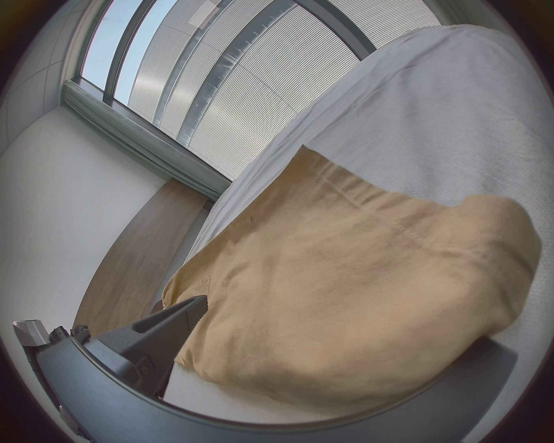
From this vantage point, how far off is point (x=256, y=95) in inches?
31
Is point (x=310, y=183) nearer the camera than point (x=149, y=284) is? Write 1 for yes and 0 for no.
1
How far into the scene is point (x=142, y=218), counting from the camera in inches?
33
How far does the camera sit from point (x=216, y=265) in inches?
10
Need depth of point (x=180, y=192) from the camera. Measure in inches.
45
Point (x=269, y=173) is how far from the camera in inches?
15
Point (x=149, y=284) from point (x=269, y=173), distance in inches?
37
